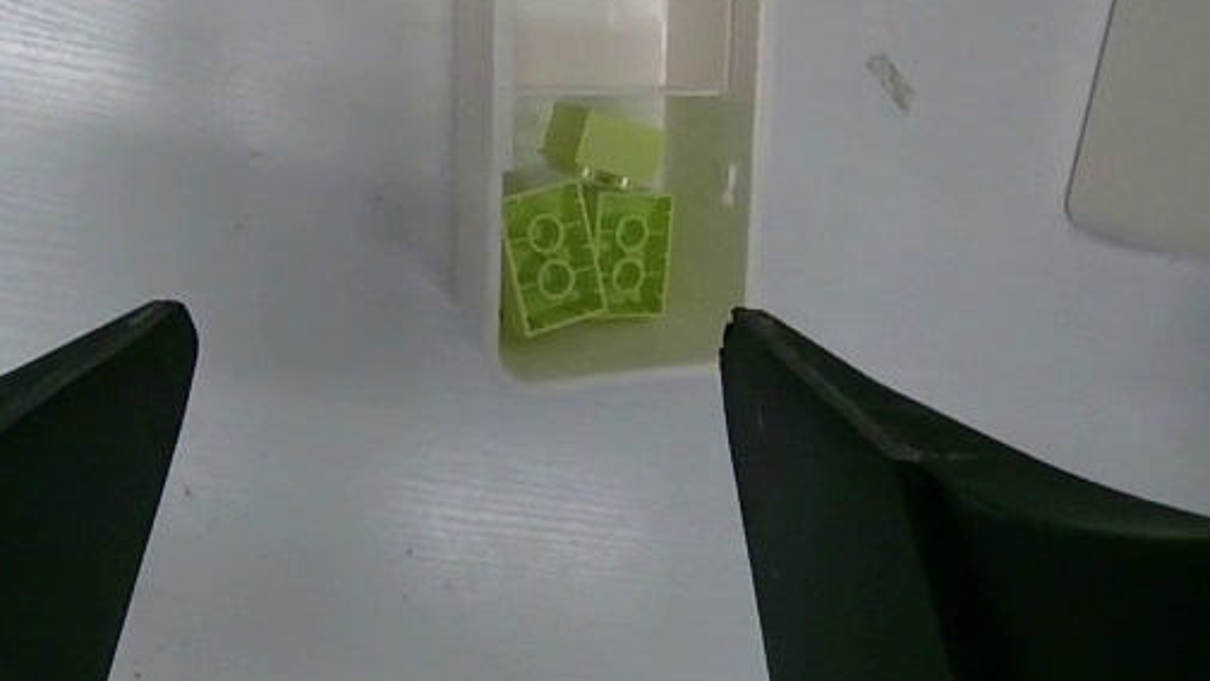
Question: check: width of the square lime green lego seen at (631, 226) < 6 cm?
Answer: Yes

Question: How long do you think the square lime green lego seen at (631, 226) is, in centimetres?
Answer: 4.4 cm

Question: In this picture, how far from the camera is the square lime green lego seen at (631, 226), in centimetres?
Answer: 33.7 cm

